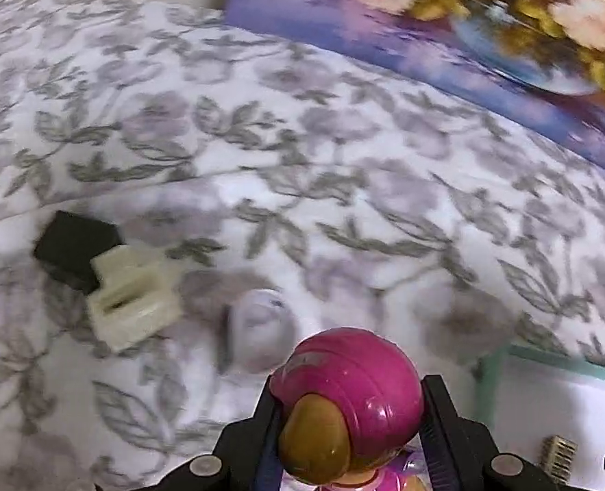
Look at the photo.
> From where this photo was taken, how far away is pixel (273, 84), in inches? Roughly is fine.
15
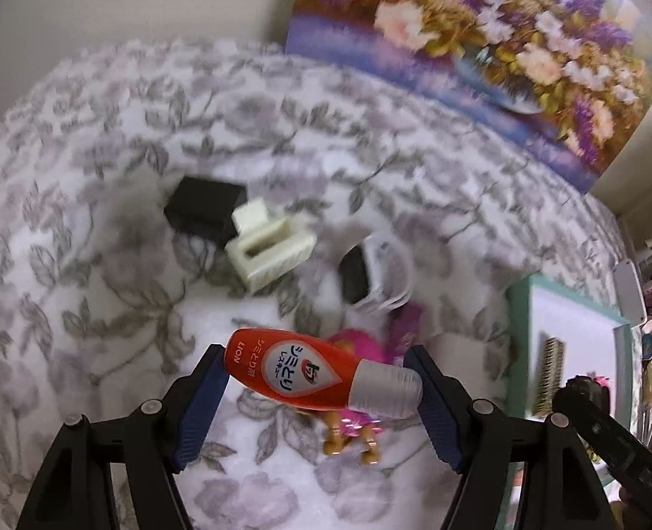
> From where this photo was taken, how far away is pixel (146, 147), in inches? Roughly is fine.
9
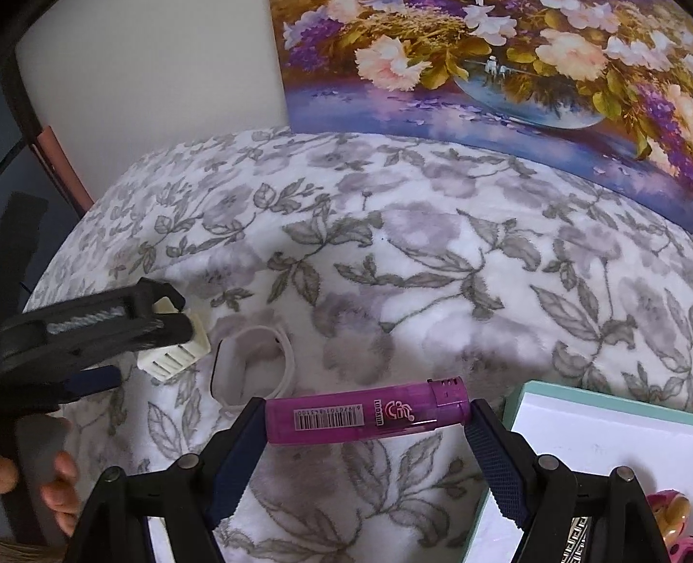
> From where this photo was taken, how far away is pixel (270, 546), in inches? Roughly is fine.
4
